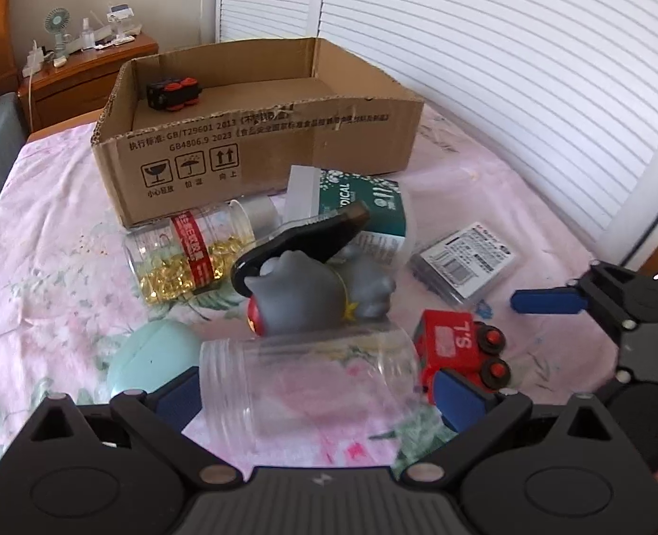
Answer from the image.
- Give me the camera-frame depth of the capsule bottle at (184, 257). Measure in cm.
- 17.7cm from the camera.
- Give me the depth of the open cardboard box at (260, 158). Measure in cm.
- 24.0cm from the camera.
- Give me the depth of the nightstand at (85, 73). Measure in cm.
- 74.2cm from the camera.
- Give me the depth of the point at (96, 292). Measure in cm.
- 19.5cm from the camera.
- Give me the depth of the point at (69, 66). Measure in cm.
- 71.2cm from the camera.
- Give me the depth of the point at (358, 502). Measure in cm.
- 4.8cm from the camera.
